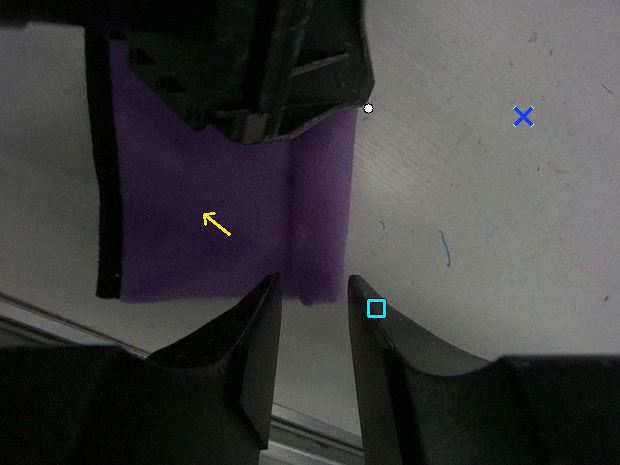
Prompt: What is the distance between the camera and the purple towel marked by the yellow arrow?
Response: 19.2 cm.

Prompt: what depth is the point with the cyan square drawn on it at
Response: 10.6 cm.

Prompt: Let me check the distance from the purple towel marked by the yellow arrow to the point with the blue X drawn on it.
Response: 19.7 cm.

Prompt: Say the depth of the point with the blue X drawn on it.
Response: 23.1 cm.

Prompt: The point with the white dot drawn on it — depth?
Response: 21.1 cm.

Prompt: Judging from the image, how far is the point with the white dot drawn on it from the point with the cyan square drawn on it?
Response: 14.0 cm.

